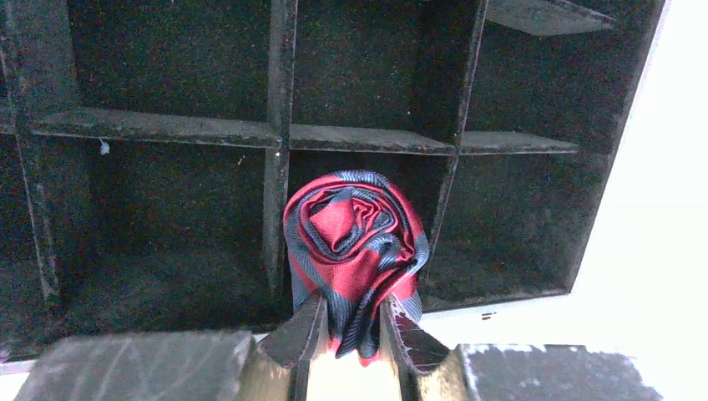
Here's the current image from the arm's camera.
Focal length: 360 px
**hey which is further back, the point at (x=651, y=89) or the divider @ (x=280, y=167)**
the point at (x=651, y=89)

**The point at (x=48, y=236) and the point at (x=250, y=271): which one is nearer to the camera?**
the point at (x=48, y=236)

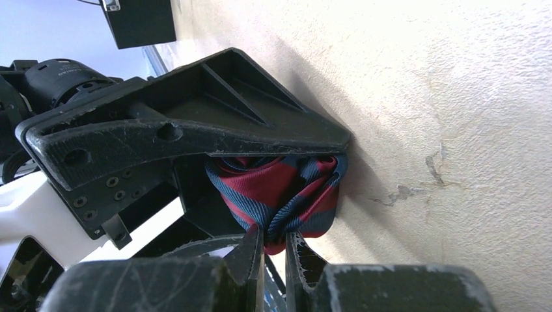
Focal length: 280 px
**hey which is further back, the point at (x=219, y=170) or the point at (x=124, y=298)**
the point at (x=219, y=170)

**The point at (x=347, y=108) and the point at (x=493, y=184): which one is nearer to the camera?**
the point at (x=493, y=184)

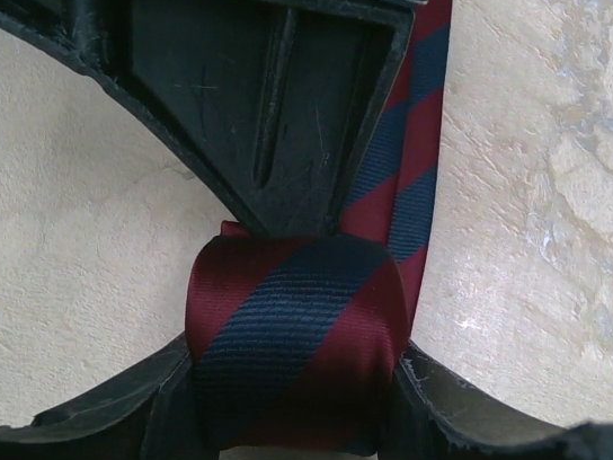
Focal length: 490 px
**hey which is further back, the point at (x=90, y=173) or the point at (x=318, y=142)**
the point at (x=90, y=173)

**The point at (x=611, y=330) and the point at (x=169, y=399): which one is nearer to the camera?**
the point at (x=169, y=399)

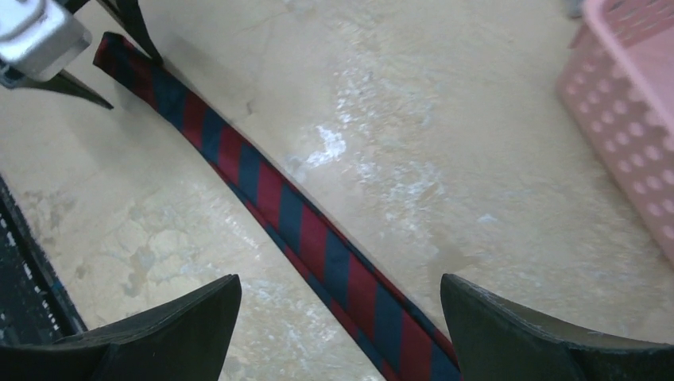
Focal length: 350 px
**hey which is further back, the point at (x=344, y=351) or the point at (x=161, y=74)**
the point at (x=161, y=74)

